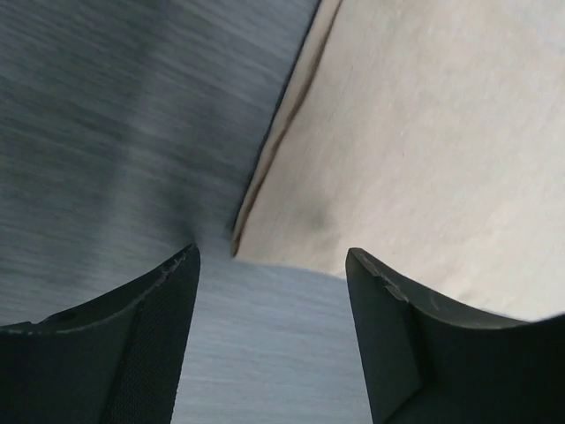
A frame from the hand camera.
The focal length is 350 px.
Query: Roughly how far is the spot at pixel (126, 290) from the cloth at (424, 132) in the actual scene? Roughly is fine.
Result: 141 millimetres.
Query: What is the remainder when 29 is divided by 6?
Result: The remainder is 5.
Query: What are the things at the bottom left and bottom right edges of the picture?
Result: They are the dark fingers of the gripper.
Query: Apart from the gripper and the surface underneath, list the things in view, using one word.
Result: Cloth
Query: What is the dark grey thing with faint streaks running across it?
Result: It is a flat surface, possibly a wooden tabletop.
